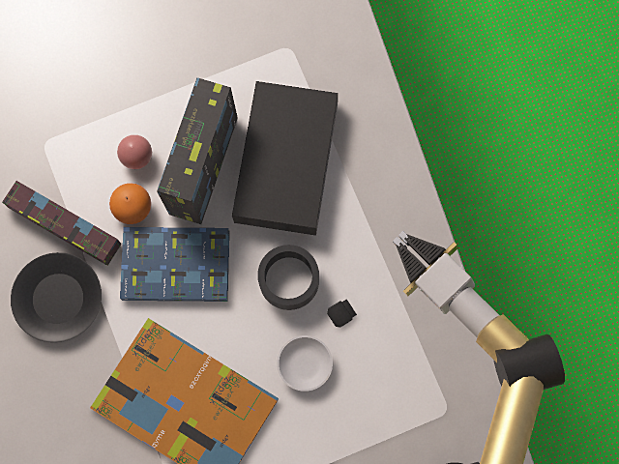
farther from viewpoint the point at 462,293 vs the book near 183,400: the book near 183,400
straight-line distance the book near 183,400 to the plug near 341,313: 0.29 meters
the plug near 341,313 camera depth: 1.87 meters
the box near 198,151 depth (from camera): 1.78 meters
the point at 20,354 range from camera: 1.87 meters
the point at 409,302 camera range: 1.88 meters
range to the point at 357,73: 1.97 meters
